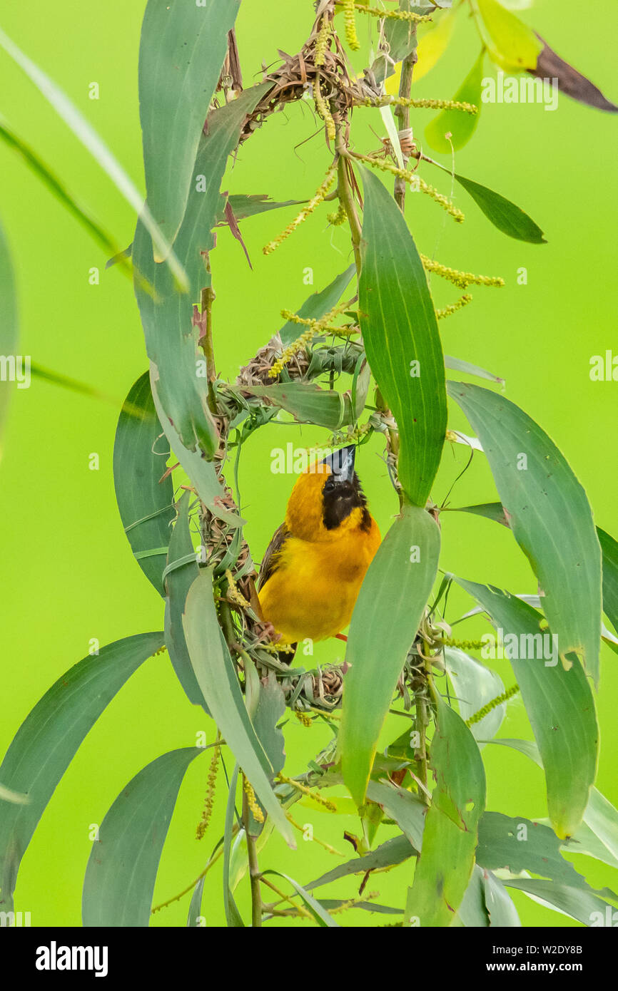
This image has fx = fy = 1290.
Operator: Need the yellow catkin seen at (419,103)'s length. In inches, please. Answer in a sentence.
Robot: Physically, the yellow catkin seen at (419,103) is about 1.6in in length.
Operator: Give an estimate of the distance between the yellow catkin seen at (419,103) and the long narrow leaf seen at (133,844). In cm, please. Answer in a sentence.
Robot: The vector from the yellow catkin seen at (419,103) to the long narrow leaf seen at (133,844) has a length of 29.8cm.
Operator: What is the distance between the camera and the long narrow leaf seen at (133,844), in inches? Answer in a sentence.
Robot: In this image, the depth of the long narrow leaf seen at (133,844) is roughly 19.8in.
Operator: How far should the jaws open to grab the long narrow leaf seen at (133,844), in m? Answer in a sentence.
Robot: The long narrow leaf seen at (133,844) measures 0.025m across.
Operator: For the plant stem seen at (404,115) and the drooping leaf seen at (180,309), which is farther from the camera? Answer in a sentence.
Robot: Of the plant stem seen at (404,115) and the drooping leaf seen at (180,309), the one with the larger depth is the plant stem.
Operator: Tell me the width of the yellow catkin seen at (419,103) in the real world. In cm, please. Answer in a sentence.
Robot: The breadth of the yellow catkin seen at (419,103) is about 0.3cm.
